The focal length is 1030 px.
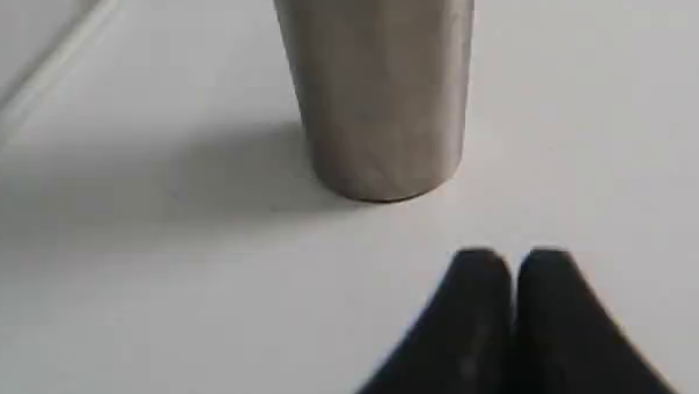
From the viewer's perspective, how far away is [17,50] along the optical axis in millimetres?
502

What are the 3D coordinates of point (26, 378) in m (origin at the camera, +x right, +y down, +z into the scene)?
(-0.099, 0.056, 0.351)

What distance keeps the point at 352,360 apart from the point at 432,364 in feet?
0.857

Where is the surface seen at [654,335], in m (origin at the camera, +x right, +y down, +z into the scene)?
(0.103, 0.047, 0.346)

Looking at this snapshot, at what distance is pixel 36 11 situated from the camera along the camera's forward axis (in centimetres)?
53.1

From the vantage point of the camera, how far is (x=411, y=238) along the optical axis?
15.42 inches

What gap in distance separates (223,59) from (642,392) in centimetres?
42.7

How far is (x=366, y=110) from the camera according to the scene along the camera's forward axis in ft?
1.238

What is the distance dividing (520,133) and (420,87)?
82mm

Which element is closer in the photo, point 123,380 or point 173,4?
point 123,380

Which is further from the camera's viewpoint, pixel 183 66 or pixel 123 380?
pixel 183 66

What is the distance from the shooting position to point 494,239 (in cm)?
38.9

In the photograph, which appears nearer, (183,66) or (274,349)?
(274,349)

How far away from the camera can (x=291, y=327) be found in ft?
1.184

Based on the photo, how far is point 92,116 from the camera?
461 millimetres

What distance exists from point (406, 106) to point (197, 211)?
9.2 centimetres

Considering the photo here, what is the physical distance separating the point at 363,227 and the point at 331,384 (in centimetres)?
7.5

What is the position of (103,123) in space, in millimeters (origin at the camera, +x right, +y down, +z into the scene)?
(-102, -32, 458)

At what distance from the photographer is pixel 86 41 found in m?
0.511

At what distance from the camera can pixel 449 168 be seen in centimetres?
41.5
